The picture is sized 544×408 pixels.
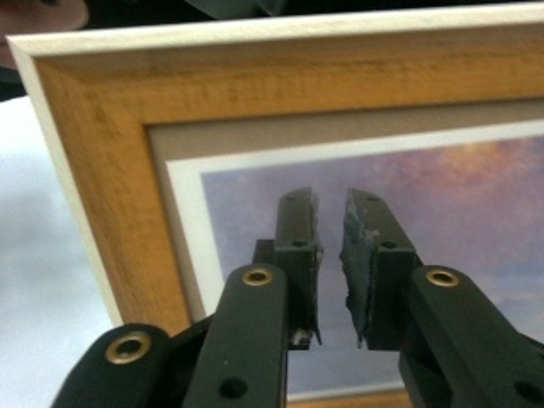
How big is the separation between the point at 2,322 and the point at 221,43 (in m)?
0.264

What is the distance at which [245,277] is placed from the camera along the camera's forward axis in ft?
0.240

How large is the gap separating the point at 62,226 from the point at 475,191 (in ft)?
1.013

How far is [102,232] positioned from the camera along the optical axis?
0.101m

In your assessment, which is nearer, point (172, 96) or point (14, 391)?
point (172, 96)

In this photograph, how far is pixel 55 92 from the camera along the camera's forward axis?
8.6 cm

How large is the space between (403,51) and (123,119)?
79mm

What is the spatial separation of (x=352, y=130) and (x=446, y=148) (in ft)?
0.129

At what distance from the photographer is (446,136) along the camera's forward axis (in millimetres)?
122

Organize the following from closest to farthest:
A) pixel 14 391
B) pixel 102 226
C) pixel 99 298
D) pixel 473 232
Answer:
pixel 102 226 < pixel 473 232 < pixel 14 391 < pixel 99 298

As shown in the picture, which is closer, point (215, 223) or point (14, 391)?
point (215, 223)

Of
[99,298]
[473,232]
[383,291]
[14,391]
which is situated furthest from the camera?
[99,298]

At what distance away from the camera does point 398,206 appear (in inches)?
4.60

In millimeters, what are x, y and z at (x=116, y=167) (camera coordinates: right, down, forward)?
(-39, -9, 95)

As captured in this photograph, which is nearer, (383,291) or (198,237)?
(383,291)

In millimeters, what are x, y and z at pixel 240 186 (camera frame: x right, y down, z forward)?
(-9, -5, 106)

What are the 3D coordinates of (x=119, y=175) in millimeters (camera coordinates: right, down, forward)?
(-38, -7, 95)

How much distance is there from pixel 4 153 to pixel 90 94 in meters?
0.372

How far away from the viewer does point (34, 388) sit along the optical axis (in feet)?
0.743

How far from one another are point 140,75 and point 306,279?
58 millimetres

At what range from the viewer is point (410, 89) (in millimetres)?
111

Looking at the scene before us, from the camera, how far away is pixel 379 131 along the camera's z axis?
10.0 centimetres

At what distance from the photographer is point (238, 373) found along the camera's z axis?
5.1 cm
